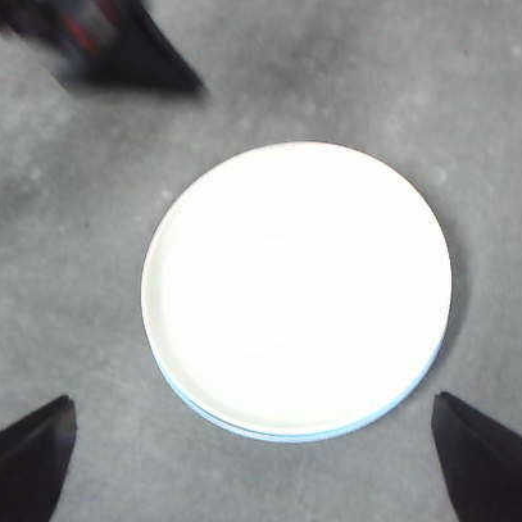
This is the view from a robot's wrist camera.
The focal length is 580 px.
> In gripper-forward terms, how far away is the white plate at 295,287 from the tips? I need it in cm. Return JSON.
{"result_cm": 27.2}
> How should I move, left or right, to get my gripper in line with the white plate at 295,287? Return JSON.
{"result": "right"}
